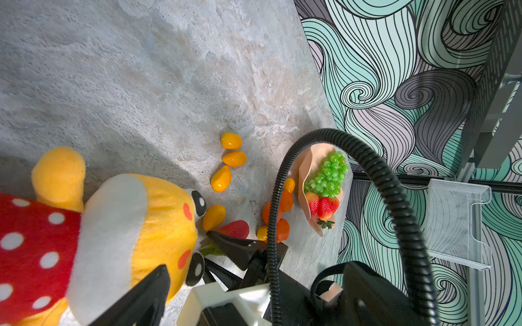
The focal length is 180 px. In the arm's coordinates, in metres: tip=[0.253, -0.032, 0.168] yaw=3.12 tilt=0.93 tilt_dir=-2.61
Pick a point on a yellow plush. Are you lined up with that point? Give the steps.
Yellow plush: at (141, 220)
Where the gripper would land if it went straight down: (177, 232)
Gap right in the image ≈ -0.024 m
Gap up in the image ≈ 0.014 m
Image right, in the arm's axes = (cos(yaw), sin(yaw)) = (cos(3.12), sin(3.12)) = (-1.000, 0.022)
Image up, in the arm's axes = (-sin(yaw), cos(yaw)) = (-0.022, -1.000)
Move = gap right × image right + gap up × image up = -0.024 × (-1.000, 0.022) + 0.014 × (-0.022, -1.000) = (0.024, -0.015) m
Target = tip + move = (0.253, -0.032) + (0.024, -0.015) = (0.277, -0.047) m
Length of the move = √(0.024² + (-0.015)²) = 0.028 m
Lined up (within 0.02 m)? 0.028 ≥ 0.02, so no
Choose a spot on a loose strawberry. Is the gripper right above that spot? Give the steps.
Loose strawberry: at (236, 228)
Where the gripper would land if it went straight down: (177, 232)
Gap right in the image ≈ 0.118 m
Gap up in the image ≈ -0.041 m (measured in the arm's xy plane; from this camera angle, the point appears above the landing spot)
Image right, in the arm's axes = (cos(yaw), sin(yaw)) = (cos(3.12), sin(3.12)) = (-1.000, 0.022)
Image up, in the arm's axes = (-sin(yaw), cos(yaw)) = (-0.022, -1.000)
Move = gap right × image right + gap up × image up = 0.118 × (-1.000, 0.022) + (-0.041) × (-0.022, -1.000) = (-0.117, 0.044) m
Target = tip + move = (0.253, -0.032) + (-0.117, 0.044) = (0.136, 0.012) m
Length of the move = √((-0.117)² + 0.044²) = 0.125 m
Lined up (within 0.02 m)? 0.125 ≥ 0.02, so no
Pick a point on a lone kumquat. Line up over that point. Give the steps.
Lone kumquat: at (213, 217)
Where the gripper would land if it went straight down: (177, 232)
Gap right in the image ≈ 0.081 m
Gap up in the image ≈ -0.018 m (measured in the arm's xy plane; from this camera angle, the point appears above the landing spot)
Image right, in the arm's axes = (cos(yaw), sin(yaw)) = (cos(3.12), sin(3.12)) = (-1.000, 0.022)
Image up, in the arm's axes = (-sin(yaw), cos(yaw)) = (-0.022, -1.000)
Move = gap right × image right + gap up × image up = 0.081 × (-1.000, 0.022) + (-0.018) × (-0.022, -1.000) = (-0.081, 0.020) m
Target = tip + move = (0.253, -0.032) + (-0.081, 0.020) = (0.172, -0.012) m
Length of the move = √((-0.081)² + 0.020²) = 0.083 m
Lined up before moving (within 0.02 m)? 0.083 ≥ 0.02, so no
